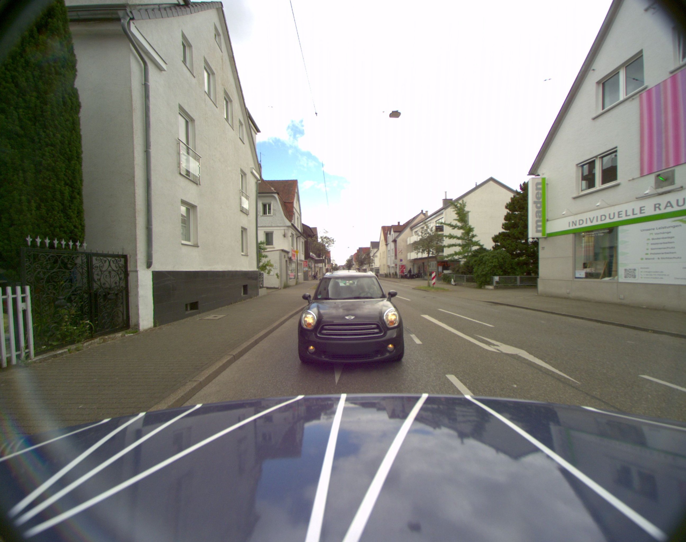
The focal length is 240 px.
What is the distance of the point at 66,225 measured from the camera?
4.54 metres

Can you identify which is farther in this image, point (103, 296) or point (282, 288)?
point (282, 288)

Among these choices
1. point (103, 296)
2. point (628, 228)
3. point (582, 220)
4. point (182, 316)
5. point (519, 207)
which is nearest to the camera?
point (103, 296)

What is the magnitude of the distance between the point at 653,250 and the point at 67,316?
644 inches

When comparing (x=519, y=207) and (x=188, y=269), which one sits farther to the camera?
(x=519, y=207)

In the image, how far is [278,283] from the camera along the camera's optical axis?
21093 millimetres

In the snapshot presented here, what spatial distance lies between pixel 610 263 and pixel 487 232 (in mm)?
20912

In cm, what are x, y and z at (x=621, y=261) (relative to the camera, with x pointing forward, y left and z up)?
(921, -1060, 48)

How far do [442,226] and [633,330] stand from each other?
2616 cm

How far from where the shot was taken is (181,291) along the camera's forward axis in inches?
290

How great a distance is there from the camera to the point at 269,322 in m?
7.73

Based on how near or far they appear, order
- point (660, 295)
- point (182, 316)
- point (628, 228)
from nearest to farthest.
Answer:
1. point (182, 316)
2. point (660, 295)
3. point (628, 228)

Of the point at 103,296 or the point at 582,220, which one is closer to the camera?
the point at 103,296

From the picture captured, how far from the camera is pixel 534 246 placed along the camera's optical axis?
17.1 metres

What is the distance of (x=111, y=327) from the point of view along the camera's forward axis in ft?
18.4

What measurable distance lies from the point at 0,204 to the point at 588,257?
65.8 feet

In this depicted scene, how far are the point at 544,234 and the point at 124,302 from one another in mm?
17127

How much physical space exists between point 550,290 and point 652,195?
536 cm

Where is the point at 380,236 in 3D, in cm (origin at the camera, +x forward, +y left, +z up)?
(6042, -917, 936)

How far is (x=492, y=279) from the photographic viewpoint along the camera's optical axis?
17474 mm

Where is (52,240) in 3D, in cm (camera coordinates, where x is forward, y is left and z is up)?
(435, 528, 59)

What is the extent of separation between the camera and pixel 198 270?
8.37 metres

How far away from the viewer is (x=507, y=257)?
17.0 m
